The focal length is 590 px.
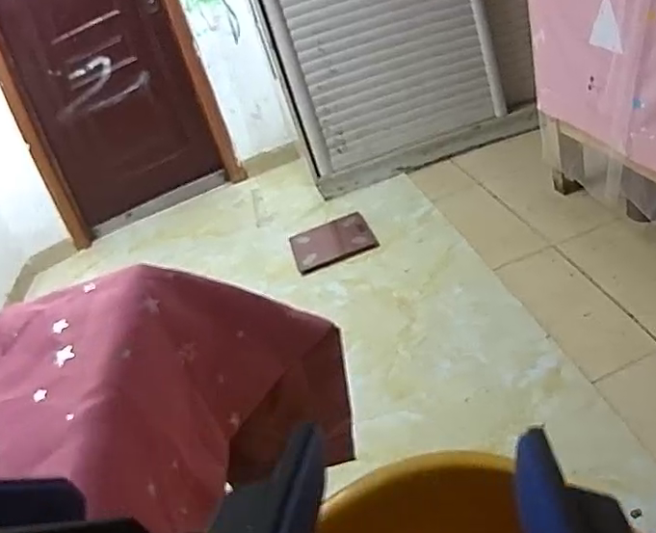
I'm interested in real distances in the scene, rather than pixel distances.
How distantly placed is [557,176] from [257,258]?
101.2cm

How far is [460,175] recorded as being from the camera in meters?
2.043

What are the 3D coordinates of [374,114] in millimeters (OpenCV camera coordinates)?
(158, -554, 2113)

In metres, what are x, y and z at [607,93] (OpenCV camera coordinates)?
(0.655, -0.429, 1.272)

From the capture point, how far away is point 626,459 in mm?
914

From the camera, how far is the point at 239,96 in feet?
8.447

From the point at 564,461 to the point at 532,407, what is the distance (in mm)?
152

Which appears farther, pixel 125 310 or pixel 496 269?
pixel 496 269

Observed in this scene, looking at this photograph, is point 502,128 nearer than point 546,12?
No

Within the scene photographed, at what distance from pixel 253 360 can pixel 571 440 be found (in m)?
0.825

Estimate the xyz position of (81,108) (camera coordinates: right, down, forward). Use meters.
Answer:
(-1.147, -0.725, 2.501)

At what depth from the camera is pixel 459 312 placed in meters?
1.421

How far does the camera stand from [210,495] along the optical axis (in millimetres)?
304

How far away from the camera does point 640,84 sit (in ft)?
3.766

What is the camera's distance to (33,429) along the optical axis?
24.8 cm

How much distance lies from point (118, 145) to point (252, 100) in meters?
0.660

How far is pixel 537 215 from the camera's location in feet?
5.478

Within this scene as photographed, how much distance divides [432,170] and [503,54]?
0.540 metres

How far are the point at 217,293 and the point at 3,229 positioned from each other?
104.30 inches

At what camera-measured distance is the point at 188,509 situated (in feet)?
0.891

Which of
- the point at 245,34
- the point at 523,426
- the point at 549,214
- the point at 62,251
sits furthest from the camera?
the point at 62,251

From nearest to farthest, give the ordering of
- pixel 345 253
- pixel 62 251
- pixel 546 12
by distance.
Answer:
pixel 546 12, pixel 345 253, pixel 62 251

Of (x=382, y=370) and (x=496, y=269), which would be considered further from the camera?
(x=496, y=269)
